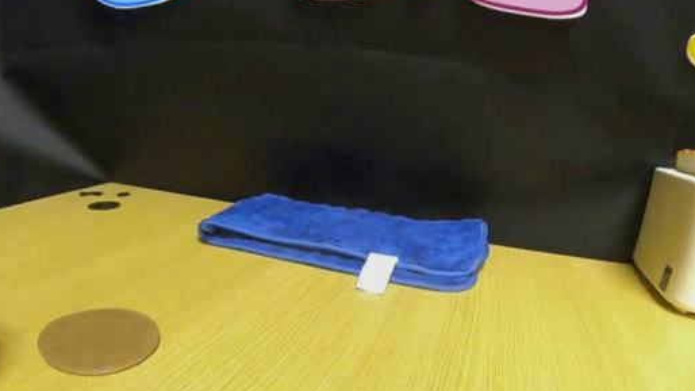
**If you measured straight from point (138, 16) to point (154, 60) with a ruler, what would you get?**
93 millimetres

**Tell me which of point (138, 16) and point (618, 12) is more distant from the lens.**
point (138, 16)

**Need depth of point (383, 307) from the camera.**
380 millimetres

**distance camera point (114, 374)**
230 millimetres

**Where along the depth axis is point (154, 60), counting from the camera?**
628 millimetres

